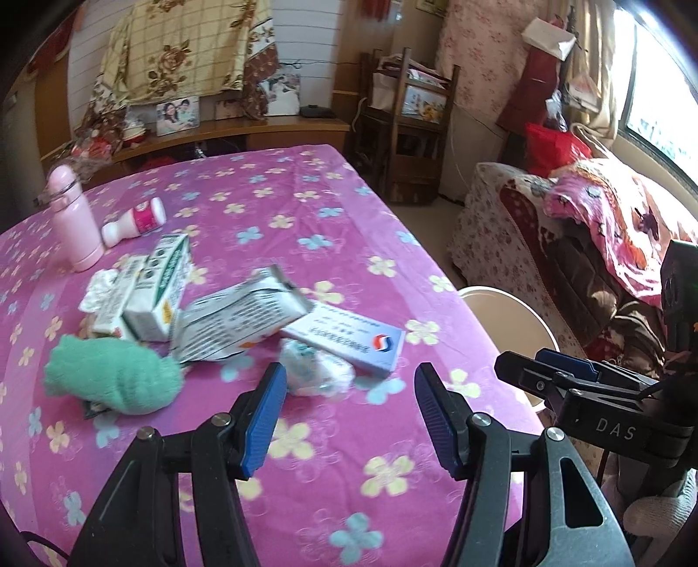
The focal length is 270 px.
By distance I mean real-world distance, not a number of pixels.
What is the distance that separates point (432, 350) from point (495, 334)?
1.179 ft

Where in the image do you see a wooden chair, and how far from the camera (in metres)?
(410, 144), 1.351 metres

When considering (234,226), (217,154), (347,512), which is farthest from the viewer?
(217,154)

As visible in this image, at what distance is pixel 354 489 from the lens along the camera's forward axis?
0.163 meters

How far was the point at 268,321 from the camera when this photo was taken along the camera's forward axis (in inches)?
8.01

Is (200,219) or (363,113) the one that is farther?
(363,113)

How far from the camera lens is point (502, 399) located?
22.8 cm

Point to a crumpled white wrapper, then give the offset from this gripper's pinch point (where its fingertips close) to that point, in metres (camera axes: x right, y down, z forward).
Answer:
(316,373), offset (-0.023, 0.020, 0.063)

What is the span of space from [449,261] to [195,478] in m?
1.214

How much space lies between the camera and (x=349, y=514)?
0.485 ft

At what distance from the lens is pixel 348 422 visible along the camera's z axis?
201 mm

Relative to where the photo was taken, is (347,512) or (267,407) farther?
(347,512)

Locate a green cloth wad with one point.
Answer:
(116, 375)

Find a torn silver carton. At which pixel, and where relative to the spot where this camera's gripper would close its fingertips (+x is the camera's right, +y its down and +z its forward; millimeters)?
[238, 316], offset (-88, -21, 71)

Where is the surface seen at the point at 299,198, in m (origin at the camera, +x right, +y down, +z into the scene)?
(-0.086, -0.178, 0.445)

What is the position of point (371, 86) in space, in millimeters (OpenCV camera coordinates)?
(138, -1291, 1240)

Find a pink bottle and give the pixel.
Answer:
(74, 218)

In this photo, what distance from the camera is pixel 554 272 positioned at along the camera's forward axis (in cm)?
55.0

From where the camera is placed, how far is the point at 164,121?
0.948 metres

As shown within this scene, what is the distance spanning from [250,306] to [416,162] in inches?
55.36

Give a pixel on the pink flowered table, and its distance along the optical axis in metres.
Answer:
(306, 210), 0.418 metres

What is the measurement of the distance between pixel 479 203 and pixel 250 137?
111.8cm

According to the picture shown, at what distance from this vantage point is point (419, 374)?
0.111 m
